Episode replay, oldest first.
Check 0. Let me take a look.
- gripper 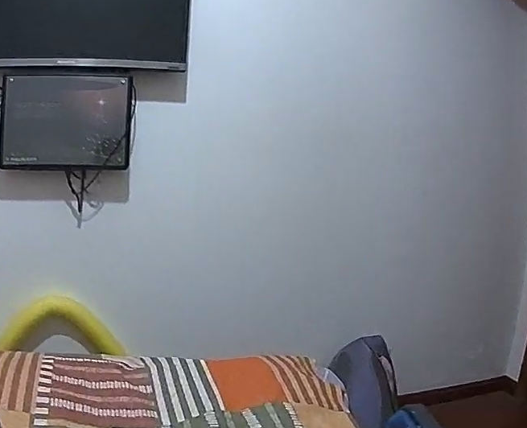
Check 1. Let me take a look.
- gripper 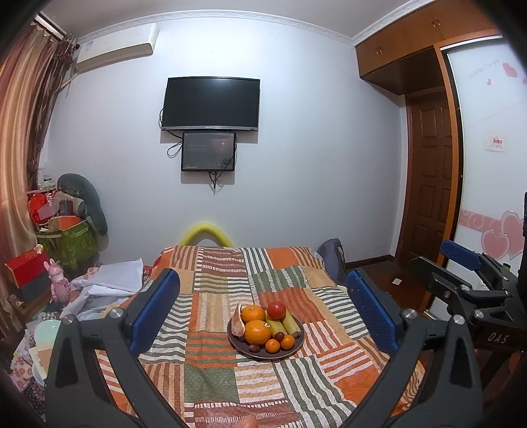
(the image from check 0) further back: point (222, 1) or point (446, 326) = Point (446, 326).
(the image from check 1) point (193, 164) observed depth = 1.4 m.
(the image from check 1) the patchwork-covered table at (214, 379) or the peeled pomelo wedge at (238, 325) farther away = The peeled pomelo wedge.
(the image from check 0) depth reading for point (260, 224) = 1.7 m.
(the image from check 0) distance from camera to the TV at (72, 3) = 1.3 m.
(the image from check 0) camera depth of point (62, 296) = 1.5 m.
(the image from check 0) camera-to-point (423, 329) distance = 2.0 m.
